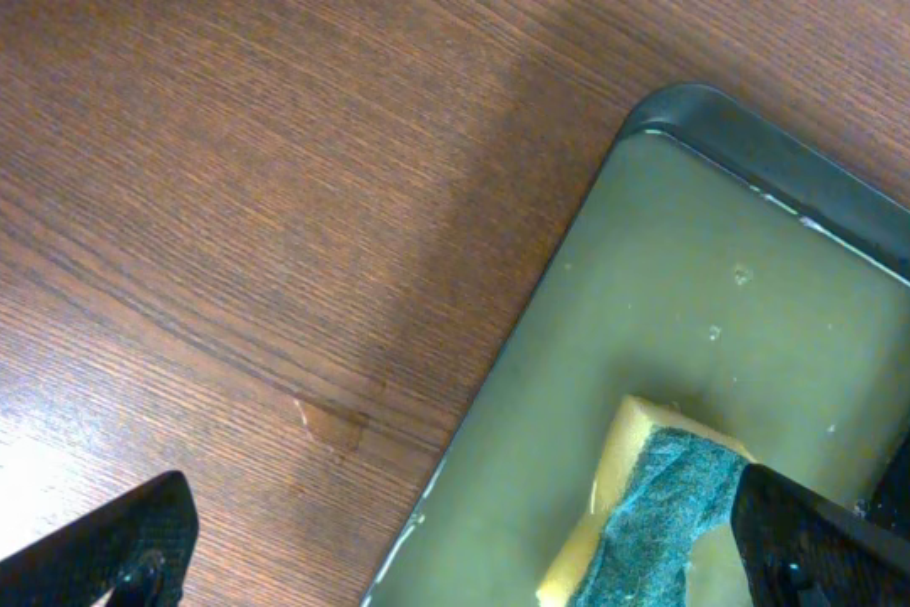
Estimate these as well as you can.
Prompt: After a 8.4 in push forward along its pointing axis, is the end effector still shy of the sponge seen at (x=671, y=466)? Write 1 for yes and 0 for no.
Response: 0

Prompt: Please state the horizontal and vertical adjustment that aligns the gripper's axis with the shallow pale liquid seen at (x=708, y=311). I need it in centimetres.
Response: You'd move 10.1 cm to the right and 3.1 cm down.

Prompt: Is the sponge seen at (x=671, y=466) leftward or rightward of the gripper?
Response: Right, judging by the image.

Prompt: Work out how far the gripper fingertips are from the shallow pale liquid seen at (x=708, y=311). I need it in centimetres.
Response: My estimate: 17.1 cm.

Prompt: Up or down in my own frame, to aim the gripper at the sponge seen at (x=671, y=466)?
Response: For pointing at the sponge seen at (x=671, y=466), the required vertical shift in the gripper frame is down.

